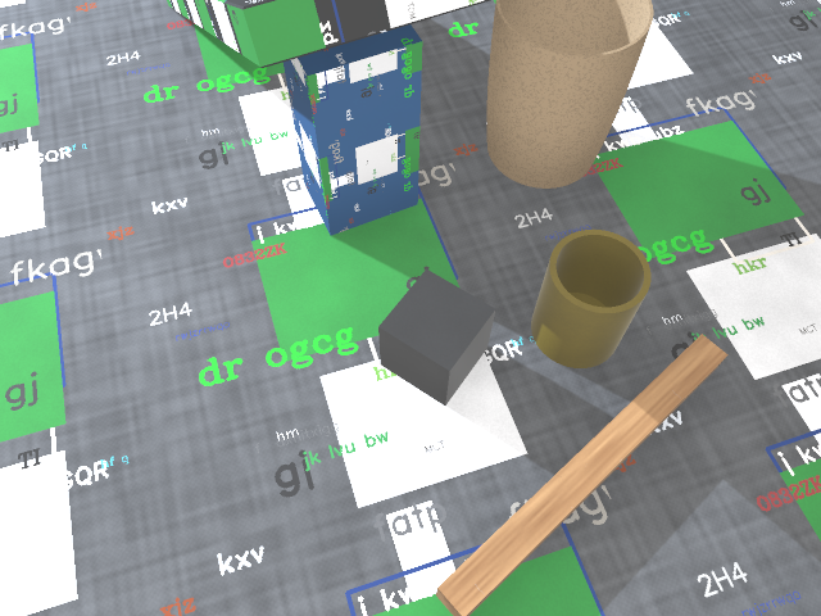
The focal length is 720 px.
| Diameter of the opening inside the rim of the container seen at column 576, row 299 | 30 mm |
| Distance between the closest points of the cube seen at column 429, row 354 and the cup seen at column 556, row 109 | 76 mm |
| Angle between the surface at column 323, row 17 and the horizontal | 59 degrees |
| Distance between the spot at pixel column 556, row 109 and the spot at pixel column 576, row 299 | 80 mm |
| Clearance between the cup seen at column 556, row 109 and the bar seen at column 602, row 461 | 89 mm |
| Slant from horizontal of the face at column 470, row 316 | 0 degrees |
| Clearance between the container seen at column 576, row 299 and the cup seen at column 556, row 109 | 50 mm |
